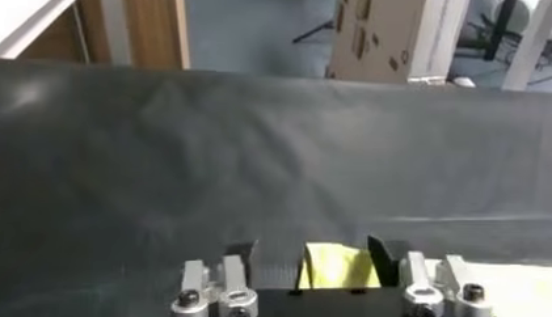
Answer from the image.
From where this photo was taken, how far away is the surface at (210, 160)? The camera is 11.7 inches from the surface at (210, 160).
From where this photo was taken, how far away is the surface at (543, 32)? The camera is 50.6 inches from the surface at (543, 32).
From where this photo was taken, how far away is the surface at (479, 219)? The camera is 10.5 inches from the surface at (479, 219).
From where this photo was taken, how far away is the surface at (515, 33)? The camera is 97.9 inches from the surface at (515, 33).
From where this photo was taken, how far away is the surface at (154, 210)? The camera is 10.3 inches from the surface at (154, 210).
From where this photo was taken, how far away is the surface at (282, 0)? The camera is 108.7 inches from the surface at (282, 0).
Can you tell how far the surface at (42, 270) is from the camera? It's 8.9 inches away.
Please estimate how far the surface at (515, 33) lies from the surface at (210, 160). Looks like 108.6 inches.
